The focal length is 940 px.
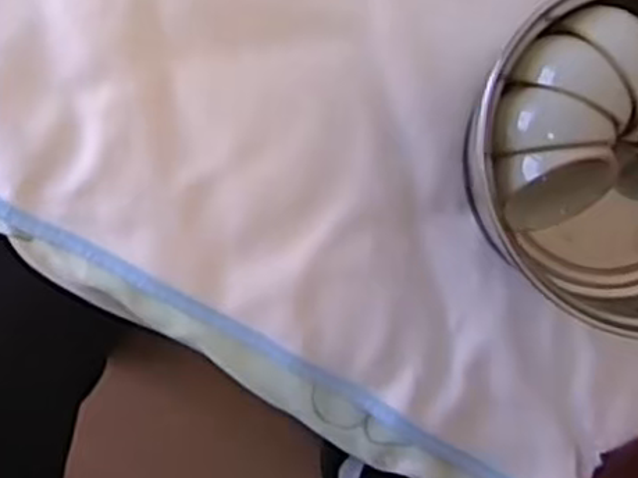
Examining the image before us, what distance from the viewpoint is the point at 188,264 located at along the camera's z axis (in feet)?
1.582

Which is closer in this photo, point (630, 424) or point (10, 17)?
point (10, 17)

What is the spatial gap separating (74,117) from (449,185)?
195mm

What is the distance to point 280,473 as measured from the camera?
1161 mm

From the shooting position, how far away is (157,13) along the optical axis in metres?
0.471

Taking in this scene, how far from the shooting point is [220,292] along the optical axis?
48.6 centimetres

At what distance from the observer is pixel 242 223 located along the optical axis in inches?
18.99

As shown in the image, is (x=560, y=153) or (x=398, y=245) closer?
(x=560, y=153)

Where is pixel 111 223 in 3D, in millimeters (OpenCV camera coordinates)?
(-104, -8, 475)

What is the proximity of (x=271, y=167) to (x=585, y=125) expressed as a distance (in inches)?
6.13

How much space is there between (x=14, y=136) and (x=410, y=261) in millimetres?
209

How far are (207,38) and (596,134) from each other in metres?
0.197

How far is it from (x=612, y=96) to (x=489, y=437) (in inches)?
7.46

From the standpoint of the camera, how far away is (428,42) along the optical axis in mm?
483

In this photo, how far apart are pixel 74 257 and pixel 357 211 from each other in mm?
146

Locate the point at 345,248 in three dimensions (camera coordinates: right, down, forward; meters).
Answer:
(0.014, 0.004, 0.488)

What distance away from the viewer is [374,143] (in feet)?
1.590

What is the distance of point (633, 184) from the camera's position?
49.3 centimetres

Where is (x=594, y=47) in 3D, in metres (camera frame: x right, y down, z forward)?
(0.124, -0.086, 0.418)

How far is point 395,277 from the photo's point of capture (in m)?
0.490

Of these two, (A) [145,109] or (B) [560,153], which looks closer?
(B) [560,153]
